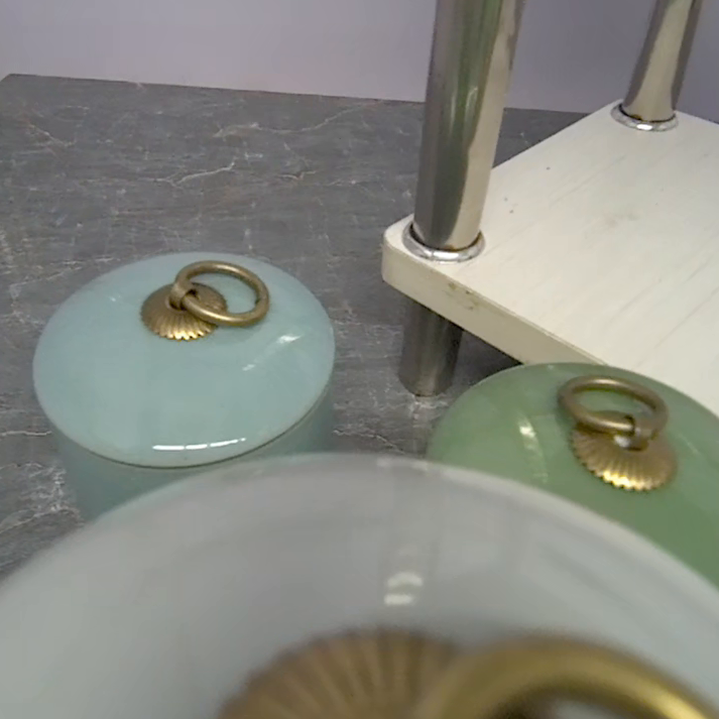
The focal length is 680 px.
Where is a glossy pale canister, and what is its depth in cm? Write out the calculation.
Pixel: (161, 408)
Endpoints: (44, 410), (331, 325)
Size in the image = √((331 − 44)² + (410 − 325)²) = 299 px
Physical size ≈ 7.7 cm
Depth = focal length × physical size / size in the image = 680 × 7.7 / 299 = 17.5 cm
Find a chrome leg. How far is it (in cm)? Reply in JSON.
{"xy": [470, 43], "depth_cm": 20.5}
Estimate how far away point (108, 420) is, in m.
0.16
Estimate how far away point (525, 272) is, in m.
0.24
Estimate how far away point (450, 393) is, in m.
0.30
